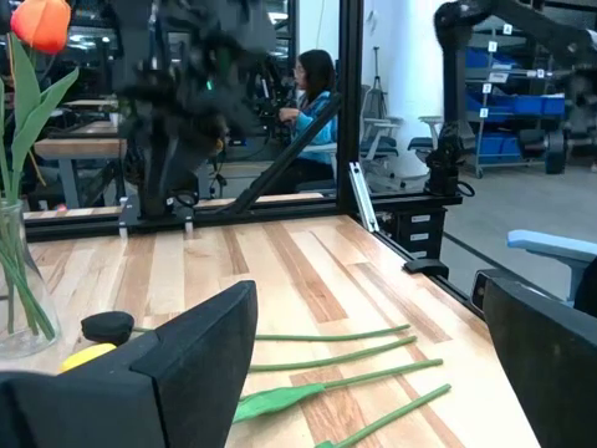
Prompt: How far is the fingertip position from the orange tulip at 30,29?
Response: 0.360 meters, roughly.

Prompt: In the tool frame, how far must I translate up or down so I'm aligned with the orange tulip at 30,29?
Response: You'd move 0.095 meters up.

